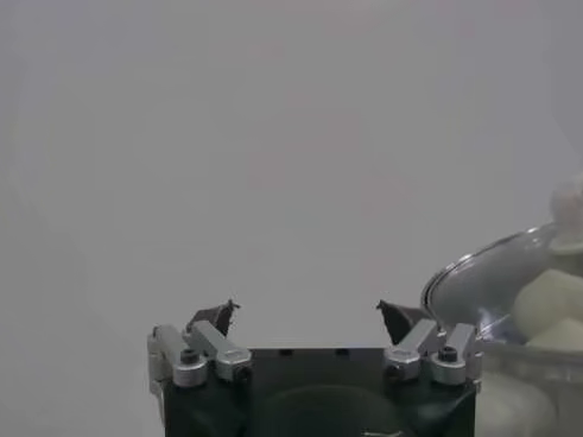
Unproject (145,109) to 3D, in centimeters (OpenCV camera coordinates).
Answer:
(-19.6, -14.5, 52.3)

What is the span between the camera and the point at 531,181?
0.620m

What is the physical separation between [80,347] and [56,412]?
0.328 ft

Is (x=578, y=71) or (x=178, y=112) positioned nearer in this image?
(x=178, y=112)

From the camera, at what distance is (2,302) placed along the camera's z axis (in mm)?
523

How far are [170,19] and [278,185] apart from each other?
261 mm

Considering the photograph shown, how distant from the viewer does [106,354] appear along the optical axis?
541mm

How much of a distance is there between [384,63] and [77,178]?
0.454 m

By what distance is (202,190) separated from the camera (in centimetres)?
54.4

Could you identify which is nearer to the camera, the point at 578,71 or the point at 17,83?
the point at 17,83

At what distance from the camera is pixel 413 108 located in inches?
22.91

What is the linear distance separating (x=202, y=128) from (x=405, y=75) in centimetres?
30.1

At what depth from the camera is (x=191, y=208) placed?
54.4 centimetres

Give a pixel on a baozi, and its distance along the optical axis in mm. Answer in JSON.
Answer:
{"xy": [564, 303], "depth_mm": 331}

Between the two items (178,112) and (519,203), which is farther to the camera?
(519,203)

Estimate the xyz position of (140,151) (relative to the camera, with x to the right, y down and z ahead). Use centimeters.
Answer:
(-20.5, -9.1, 52.8)

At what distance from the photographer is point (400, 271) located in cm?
59.3

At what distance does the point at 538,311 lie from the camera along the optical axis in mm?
343
